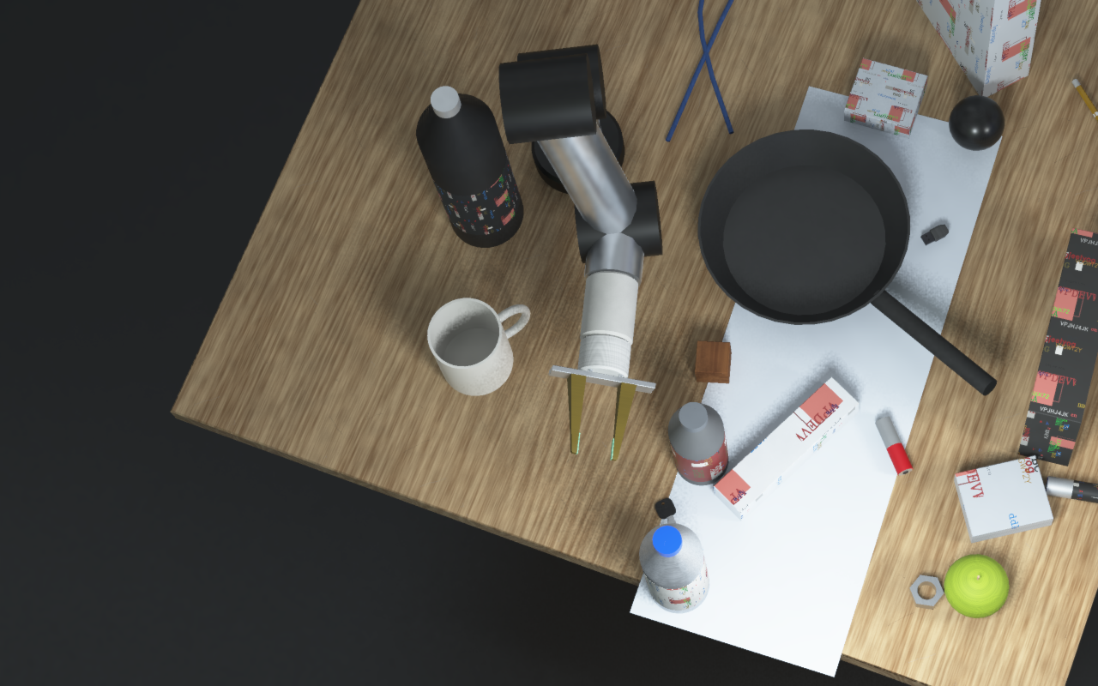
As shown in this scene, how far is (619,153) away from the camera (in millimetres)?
2718

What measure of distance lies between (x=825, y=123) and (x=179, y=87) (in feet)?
4.830

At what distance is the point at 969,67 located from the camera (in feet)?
8.868

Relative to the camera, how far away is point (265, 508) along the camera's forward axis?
141.54 inches

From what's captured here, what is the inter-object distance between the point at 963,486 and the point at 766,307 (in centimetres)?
30.8

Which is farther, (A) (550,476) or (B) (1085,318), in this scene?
(A) (550,476)

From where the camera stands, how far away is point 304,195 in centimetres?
278.4

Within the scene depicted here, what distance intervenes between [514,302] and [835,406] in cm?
39.6

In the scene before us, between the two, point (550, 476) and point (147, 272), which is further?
point (147, 272)

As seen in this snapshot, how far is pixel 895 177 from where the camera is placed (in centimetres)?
265.3

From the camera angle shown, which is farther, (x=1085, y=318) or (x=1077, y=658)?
(x=1077, y=658)

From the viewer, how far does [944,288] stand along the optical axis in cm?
264.9

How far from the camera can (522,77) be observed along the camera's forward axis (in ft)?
7.660

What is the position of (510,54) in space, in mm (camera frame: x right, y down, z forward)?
(-46, -348, 2814)

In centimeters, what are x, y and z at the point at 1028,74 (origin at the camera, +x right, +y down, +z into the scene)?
(55.8, -31.3, 272.0)

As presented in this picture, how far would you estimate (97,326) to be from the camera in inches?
146.95

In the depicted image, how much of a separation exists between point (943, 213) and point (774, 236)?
19.5 cm
